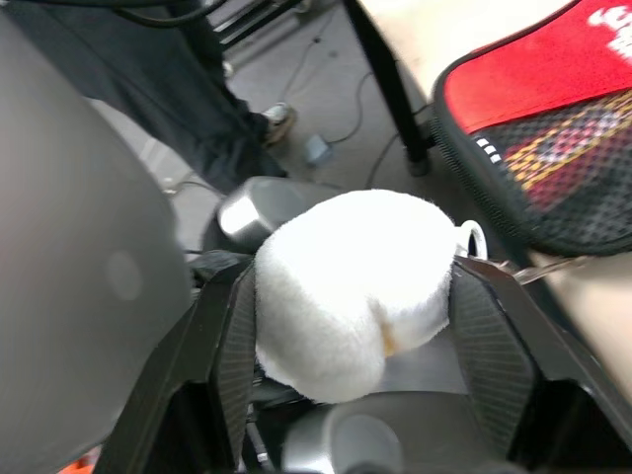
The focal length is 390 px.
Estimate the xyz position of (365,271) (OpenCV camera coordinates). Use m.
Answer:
(0.012, 0.008, 0.090)

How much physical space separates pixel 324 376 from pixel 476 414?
3.3 centimetres

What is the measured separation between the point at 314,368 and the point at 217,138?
0.838 m

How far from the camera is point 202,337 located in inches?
2.74

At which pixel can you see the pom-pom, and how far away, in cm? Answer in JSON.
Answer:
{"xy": [348, 287], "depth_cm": 8.9}

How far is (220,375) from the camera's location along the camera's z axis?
6.5 cm

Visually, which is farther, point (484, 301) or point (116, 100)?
point (116, 100)

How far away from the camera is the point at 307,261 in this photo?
92mm

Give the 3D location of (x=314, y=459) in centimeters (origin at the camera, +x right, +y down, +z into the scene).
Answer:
(-0.1, 16.5, 28.1)

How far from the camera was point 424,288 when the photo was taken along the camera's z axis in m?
0.091

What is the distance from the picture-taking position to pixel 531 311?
2.79 inches

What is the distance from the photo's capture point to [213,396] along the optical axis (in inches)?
2.48

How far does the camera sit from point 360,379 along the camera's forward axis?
0.089m

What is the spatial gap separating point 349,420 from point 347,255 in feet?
0.801

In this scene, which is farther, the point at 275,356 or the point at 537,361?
the point at 275,356

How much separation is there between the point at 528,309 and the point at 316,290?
0.140 feet

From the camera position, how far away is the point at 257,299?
0.303 ft
